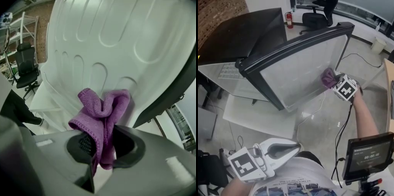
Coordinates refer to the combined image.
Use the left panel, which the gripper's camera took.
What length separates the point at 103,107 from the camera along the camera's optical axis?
0.308ft

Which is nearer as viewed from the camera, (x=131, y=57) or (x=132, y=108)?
(x=131, y=57)

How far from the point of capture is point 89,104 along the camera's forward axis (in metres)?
0.089

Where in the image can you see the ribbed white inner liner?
[135,38]

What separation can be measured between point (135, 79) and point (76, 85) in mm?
138

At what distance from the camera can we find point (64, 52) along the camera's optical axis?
0.125 meters

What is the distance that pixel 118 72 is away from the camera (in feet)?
0.265

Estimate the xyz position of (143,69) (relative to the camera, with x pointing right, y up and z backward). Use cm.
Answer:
(6.0, 3.9, -5.8)

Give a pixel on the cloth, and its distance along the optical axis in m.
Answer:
(103, 110), 0.091 m

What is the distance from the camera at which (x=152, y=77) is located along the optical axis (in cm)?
5.5

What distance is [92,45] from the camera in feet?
0.263

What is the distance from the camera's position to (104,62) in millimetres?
85

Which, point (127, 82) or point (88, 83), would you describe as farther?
point (88, 83)

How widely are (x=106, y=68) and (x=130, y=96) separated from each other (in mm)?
64

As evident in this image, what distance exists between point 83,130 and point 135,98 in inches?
3.73

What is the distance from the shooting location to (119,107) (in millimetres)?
94

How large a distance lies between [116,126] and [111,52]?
0.396 ft

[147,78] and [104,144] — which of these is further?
[104,144]

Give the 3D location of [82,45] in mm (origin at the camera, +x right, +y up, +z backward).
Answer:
(-33, 101, -89)
